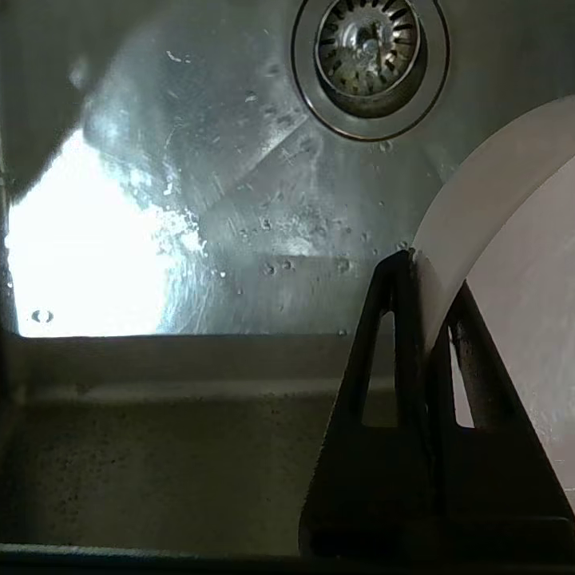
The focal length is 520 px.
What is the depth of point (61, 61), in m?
0.32
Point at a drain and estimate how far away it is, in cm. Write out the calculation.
Location: (369, 42)
Endpoints: (294, 69), (446, 69)
Size in pixels = 446 − 294 = 152 px
Real size ≈ 11.7 cm
Depth = focal length × real size / size in pixels = 520 × 11.7 / 152 = 40.0 cm
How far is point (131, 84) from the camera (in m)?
0.33
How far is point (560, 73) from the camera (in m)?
0.43
